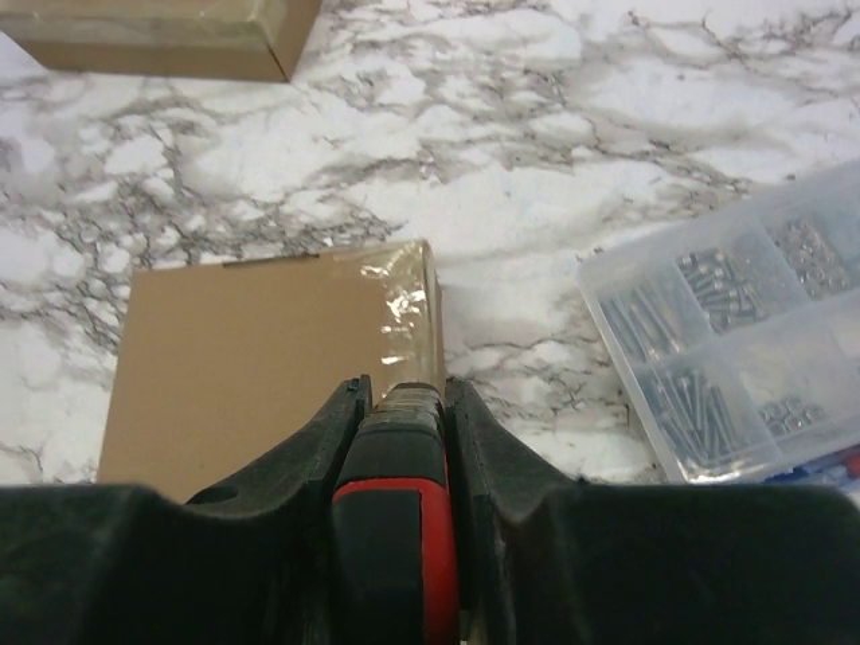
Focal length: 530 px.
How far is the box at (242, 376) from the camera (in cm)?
30.0
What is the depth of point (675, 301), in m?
0.277
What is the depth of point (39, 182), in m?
0.447
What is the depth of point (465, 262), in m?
0.352
